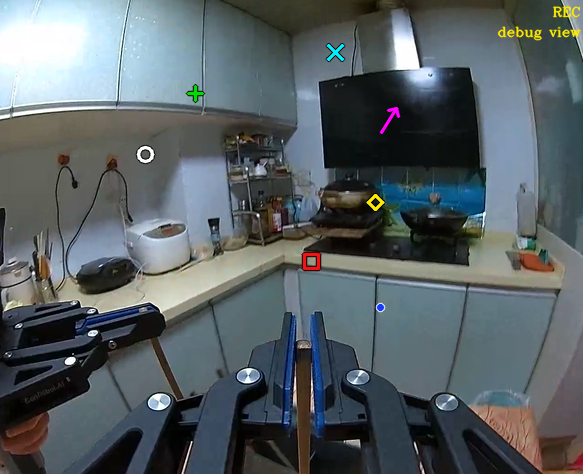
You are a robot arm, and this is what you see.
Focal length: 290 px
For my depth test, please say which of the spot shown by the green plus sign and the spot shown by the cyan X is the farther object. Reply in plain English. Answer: Of the spot shown by the green plus sign and the spot shown by the cyan X, the more remote from the camera is the spot shown by the cyan X.
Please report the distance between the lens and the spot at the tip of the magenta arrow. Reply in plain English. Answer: Looking through the camera, the spot at the tip of the magenta arrow is about 4.2 ft away.
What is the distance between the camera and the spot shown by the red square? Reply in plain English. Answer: The depth of the spot shown by the red square is 4.0 ft.
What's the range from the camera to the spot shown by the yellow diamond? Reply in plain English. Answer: The range from the camera to the spot shown by the yellow diamond is 4.4 ft.
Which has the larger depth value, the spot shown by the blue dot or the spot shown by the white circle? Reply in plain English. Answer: Of the spot shown by the blue dot and the spot shown by the white circle, the one farther from the camera is the spot shown by the white circle.
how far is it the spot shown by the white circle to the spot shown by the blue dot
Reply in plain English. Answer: The direct distance between the spot shown by the white circle and the spot shown by the blue dot works out to 4.5 ft.
